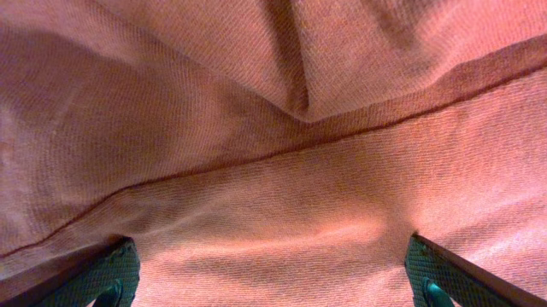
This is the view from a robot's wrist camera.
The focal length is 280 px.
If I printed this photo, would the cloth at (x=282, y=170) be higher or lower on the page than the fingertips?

higher

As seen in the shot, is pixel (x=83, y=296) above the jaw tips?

no

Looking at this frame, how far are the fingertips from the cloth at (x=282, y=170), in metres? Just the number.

0.030

